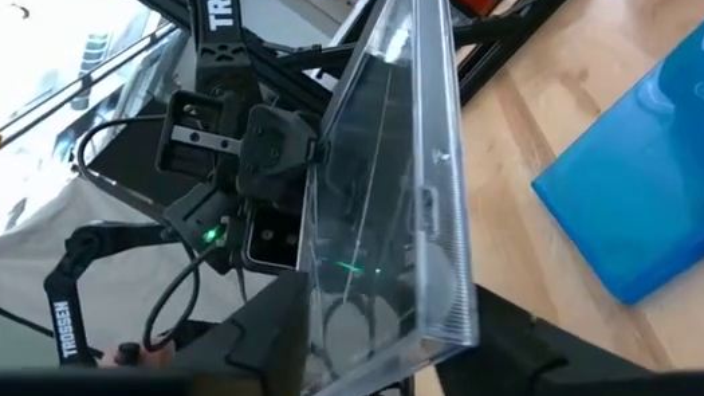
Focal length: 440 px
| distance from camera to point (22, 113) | 302 cm |
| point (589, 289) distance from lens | 28 cm |
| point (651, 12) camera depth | 37 cm |
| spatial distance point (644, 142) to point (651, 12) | 15 cm |
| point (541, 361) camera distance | 6 cm |
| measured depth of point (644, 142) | 29 cm |
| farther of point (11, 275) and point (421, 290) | point (11, 275) |
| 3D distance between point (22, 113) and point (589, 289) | 382 cm |
